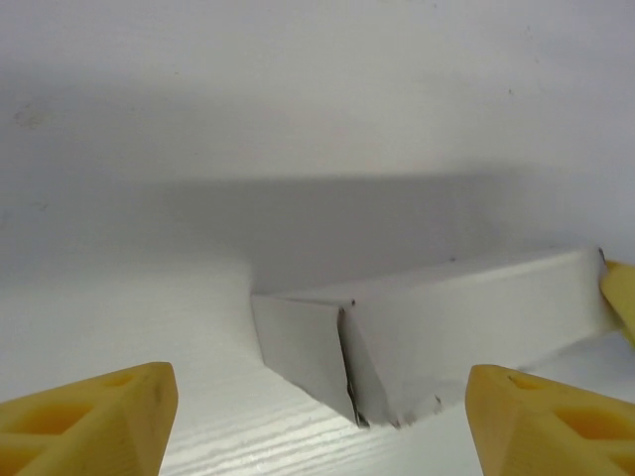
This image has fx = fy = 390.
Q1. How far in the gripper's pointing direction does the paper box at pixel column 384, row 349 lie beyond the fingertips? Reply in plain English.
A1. Projected onto the approach axis, the distance from the fingertips to the paper box at pixel column 384, row 349 comes to 0.027 metres.

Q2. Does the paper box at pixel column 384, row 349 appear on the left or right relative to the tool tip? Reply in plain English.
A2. Measured against the claw, the paper box at pixel column 384, row 349 lies right.

